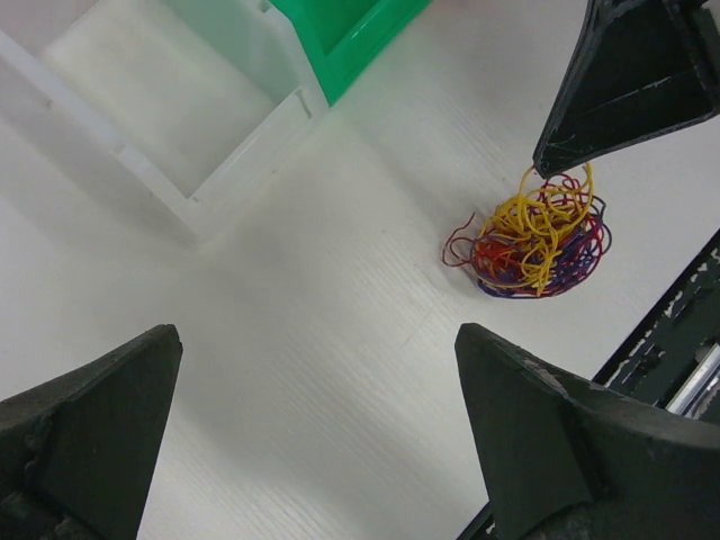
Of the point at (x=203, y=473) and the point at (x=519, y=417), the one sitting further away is the point at (x=203, y=473).
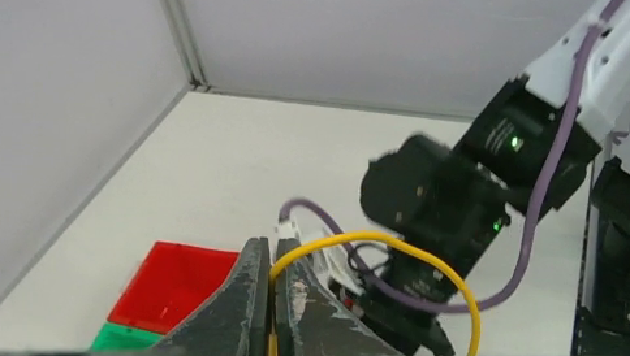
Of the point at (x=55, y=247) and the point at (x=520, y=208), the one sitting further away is the point at (x=55, y=247).
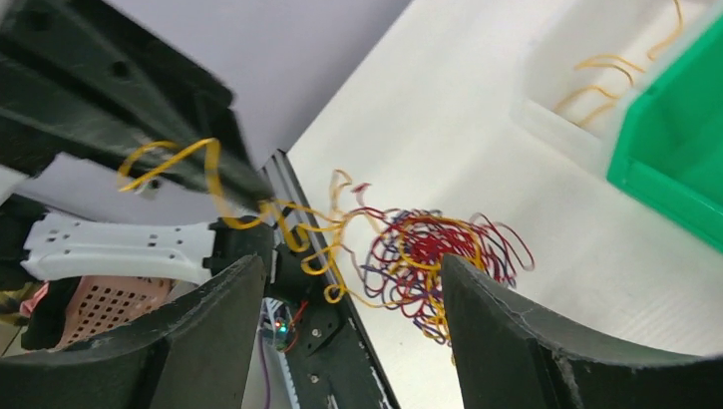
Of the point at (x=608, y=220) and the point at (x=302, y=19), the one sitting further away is the point at (x=302, y=19).
